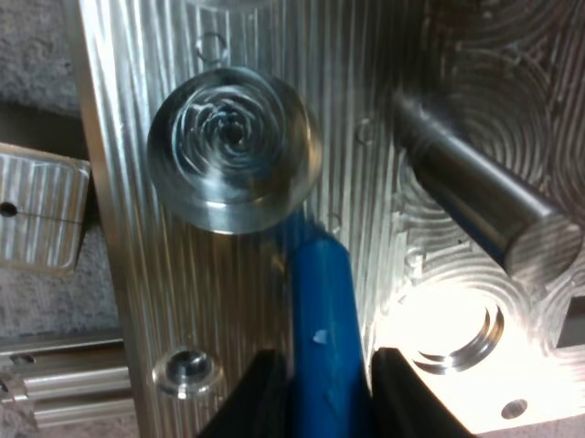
Of the spot at pixel <532, 231> and the spot at pixel <49, 151>, which lies nearer to the camera?

spot at pixel <532, 231>

Tell me the distance from the viewpoint to the spot at pixel <308, 38>. (Unit: metres) Roughly is fine.

0.12

Is the spot at pixel <504, 30> or the spot at pixel <245, 345> the nearer one?

spot at pixel <504, 30>

